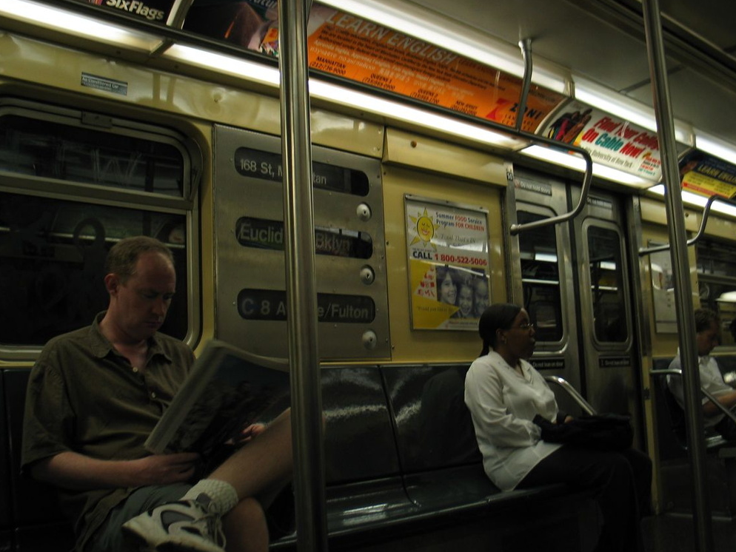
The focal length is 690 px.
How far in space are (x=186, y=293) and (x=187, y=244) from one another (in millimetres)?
206

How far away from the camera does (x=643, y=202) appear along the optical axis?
5.61 meters

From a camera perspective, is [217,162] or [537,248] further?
[537,248]

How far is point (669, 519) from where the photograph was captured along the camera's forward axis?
4728mm

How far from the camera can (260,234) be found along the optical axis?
3.11 meters

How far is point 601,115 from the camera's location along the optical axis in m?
4.74

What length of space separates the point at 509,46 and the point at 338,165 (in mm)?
1286

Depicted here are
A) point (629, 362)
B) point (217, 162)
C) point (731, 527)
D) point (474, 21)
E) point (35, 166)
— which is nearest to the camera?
point (35, 166)

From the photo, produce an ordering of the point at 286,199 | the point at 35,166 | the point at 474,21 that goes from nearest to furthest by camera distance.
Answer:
the point at 286,199 → the point at 35,166 → the point at 474,21

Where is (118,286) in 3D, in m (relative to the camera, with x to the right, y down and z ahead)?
(-0.81, 0.03, 2.22)

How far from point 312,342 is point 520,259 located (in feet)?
12.1

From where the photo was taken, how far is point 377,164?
3.69 metres

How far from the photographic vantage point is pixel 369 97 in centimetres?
351

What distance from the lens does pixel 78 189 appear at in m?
2.56

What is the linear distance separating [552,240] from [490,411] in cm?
193

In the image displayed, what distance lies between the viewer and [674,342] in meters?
5.67

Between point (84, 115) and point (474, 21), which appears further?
point (474, 21)

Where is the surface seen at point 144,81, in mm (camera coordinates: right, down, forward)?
(-910, -792, 2792)

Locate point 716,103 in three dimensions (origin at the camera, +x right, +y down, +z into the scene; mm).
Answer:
(2523, -1247, 4969)

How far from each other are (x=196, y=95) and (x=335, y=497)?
1829mm

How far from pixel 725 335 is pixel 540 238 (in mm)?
3311

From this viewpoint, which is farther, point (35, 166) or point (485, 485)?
point (485, 485)

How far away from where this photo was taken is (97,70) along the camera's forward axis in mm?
2665
